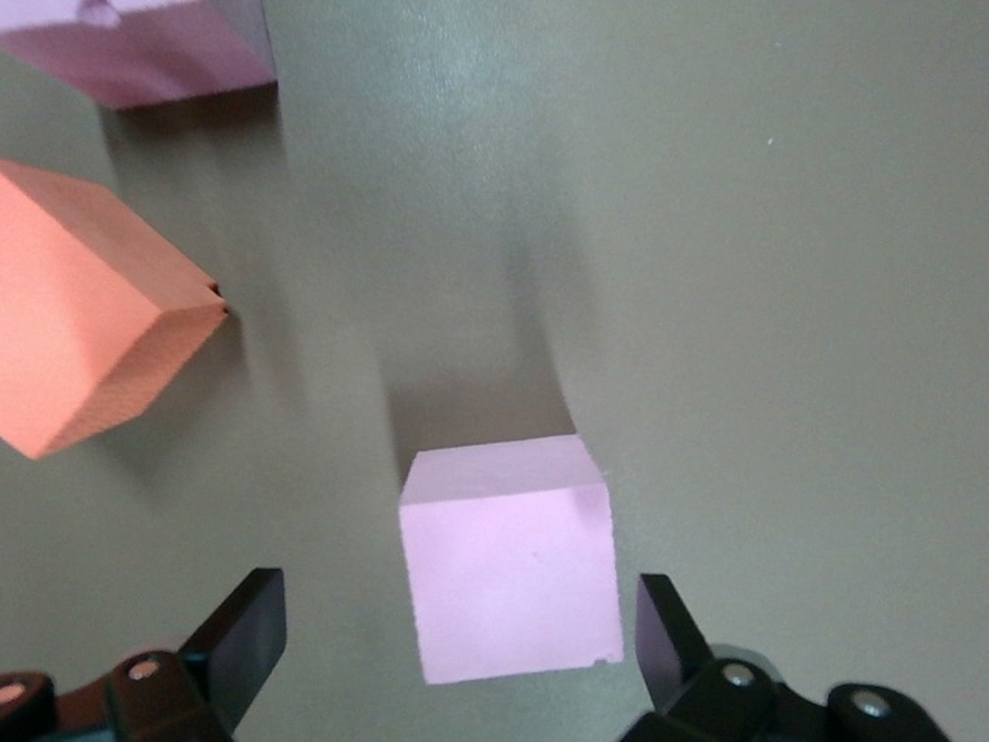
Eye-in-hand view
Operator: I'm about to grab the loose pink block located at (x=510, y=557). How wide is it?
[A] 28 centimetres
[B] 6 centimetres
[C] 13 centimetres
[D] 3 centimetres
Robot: B
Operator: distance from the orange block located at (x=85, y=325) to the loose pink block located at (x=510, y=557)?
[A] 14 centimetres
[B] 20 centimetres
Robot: A
